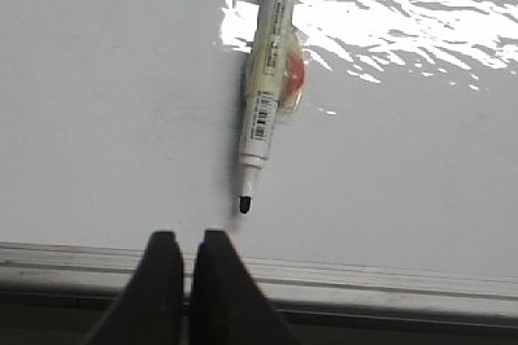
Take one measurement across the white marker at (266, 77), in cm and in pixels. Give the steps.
Real size: about 1.8 cm
Endpoints: (246, 75), (283, 80)
Size in the image = sqrt((283 - 246)^2 + (80 - 75)^2) = 37 px
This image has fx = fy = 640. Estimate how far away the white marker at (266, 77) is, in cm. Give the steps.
Distance from the camera = focal length * real size / size in the image = 640 * 1.8 / 37 = 31.1 cm
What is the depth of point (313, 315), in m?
0.29
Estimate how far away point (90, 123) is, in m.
0.31
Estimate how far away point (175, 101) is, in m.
0.32
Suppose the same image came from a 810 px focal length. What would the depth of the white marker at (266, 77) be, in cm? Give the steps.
Distance from the camera = focal length * real size / size in the image = 810 * 1.8 / 37 = 39.4 cm
